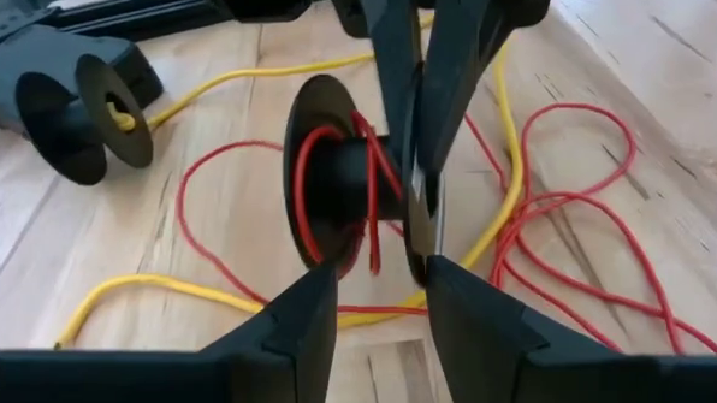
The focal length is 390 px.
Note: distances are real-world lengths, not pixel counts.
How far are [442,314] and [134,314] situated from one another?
0.490ft

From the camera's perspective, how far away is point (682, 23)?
0.799 ft

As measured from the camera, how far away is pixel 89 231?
0.213 metres

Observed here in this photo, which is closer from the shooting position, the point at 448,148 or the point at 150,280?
the point at 448,148

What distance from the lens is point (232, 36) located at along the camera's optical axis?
0.337 m

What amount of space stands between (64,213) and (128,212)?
4.5cm

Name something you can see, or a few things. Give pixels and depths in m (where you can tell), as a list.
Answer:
- yellow cord [203, 292]
- small black spool [354, 184]: 0.111 m

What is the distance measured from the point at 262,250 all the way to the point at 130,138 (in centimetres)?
11.5

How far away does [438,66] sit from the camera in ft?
0.325

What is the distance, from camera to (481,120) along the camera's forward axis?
0.714 ft

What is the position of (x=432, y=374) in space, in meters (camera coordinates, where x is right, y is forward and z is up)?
(0.026, 0.138, -0.062)

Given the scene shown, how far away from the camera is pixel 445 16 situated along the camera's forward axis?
100mm

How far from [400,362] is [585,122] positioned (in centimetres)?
15.7

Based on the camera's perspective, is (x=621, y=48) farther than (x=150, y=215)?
Yes

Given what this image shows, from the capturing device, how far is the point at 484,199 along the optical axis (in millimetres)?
183

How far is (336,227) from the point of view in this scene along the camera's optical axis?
0.118 metres

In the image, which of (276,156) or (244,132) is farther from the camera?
(244,132)

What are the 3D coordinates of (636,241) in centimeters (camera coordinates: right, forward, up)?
(11.2, 15.7, -1.6)
